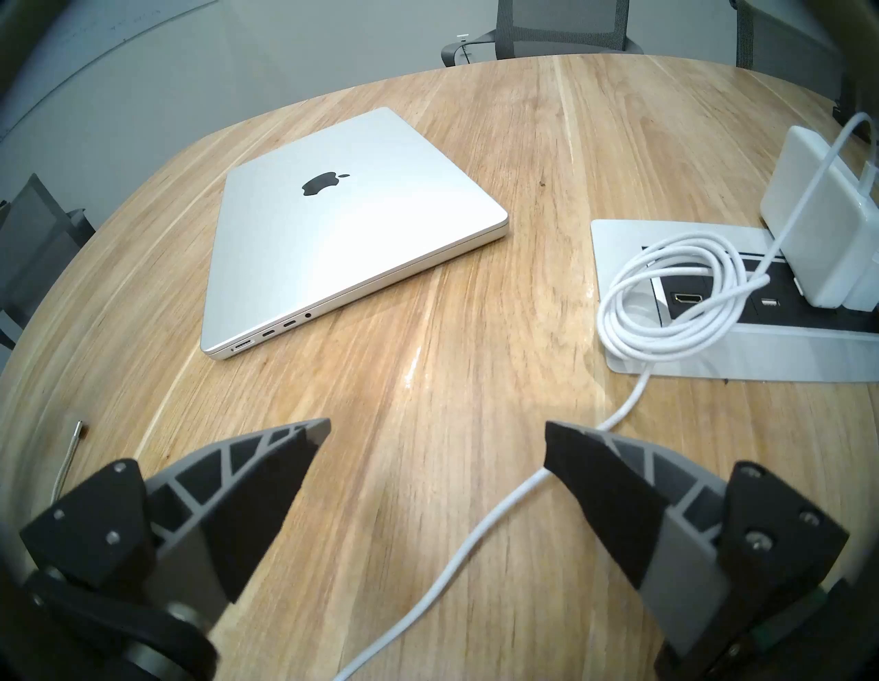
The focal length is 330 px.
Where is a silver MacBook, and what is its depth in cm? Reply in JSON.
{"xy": [358, 204], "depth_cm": 26.4}
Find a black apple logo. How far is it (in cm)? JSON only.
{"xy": [324, 181], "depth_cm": 30.3}
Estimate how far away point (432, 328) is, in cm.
19.5
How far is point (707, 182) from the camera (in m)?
0.230
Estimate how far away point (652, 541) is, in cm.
6.1
